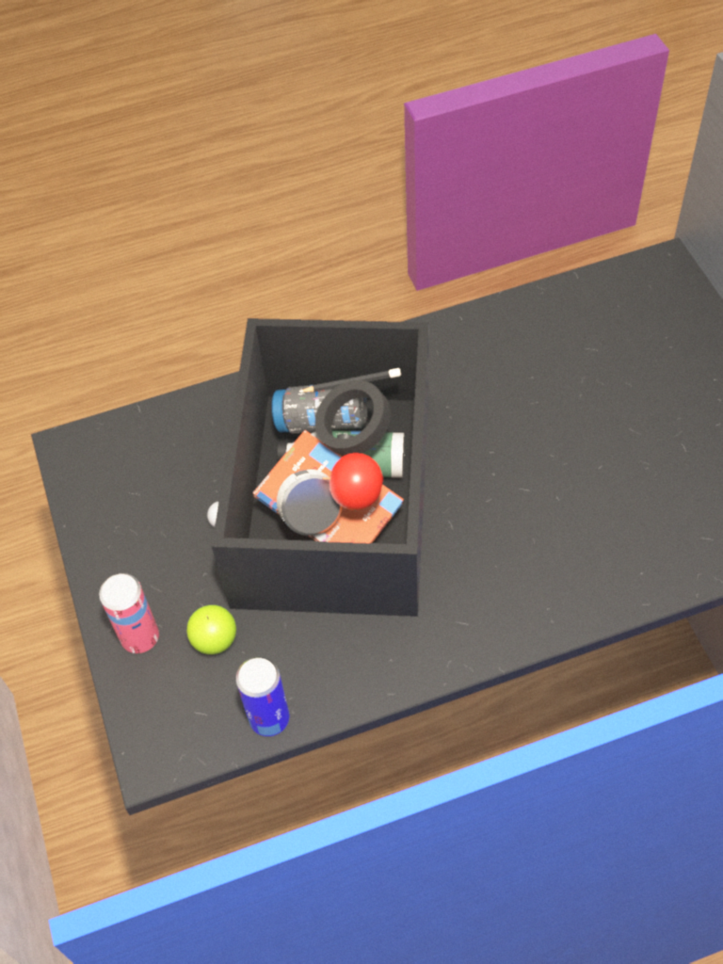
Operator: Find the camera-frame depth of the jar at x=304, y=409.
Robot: 1.74 meters
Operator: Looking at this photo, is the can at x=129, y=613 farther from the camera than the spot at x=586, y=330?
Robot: No
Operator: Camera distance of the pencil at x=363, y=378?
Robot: 1.73 meters
